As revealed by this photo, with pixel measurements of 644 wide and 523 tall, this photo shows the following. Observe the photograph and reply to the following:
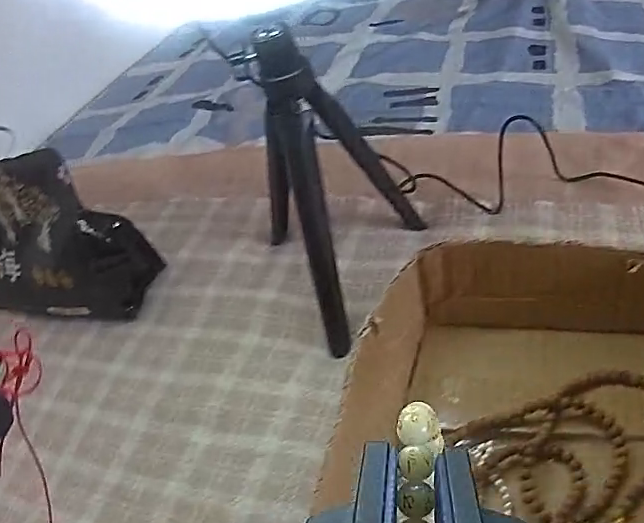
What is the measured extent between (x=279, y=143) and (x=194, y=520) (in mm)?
227

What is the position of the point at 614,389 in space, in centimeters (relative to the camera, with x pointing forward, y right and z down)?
(30.8, 16.1, 7.0)

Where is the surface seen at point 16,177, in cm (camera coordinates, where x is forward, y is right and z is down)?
(41.7, -22.9, -6.4)

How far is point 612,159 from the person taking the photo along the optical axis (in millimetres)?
482

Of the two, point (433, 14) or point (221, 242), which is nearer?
point (221, 242)

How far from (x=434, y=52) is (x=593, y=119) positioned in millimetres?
283

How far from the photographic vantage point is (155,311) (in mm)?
468

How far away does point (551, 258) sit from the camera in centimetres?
33.0

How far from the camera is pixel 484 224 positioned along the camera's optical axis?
454 mm

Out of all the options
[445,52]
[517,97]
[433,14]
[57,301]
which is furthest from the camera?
[433,14]

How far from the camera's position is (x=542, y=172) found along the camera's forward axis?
1.602 feet

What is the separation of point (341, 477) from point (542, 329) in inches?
6.56

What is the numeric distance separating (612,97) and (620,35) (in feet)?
0.70

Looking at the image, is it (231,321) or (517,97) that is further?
(517,97)

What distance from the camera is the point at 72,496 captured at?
35.0cm

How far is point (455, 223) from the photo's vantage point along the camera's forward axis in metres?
0.47

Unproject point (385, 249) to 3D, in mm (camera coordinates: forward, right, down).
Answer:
(461, 48, -9)

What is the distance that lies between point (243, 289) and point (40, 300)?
18.2 cm

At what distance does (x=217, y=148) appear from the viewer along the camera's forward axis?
66.7cm

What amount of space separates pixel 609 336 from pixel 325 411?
178 millimetres

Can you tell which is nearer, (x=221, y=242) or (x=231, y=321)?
(x=231, y=321)

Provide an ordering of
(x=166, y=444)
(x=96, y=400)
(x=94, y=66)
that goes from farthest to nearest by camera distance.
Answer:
(x=94, y=66) > (x=96, y=400) > (x=166, y=444)

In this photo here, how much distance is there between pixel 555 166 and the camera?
49.2 cm
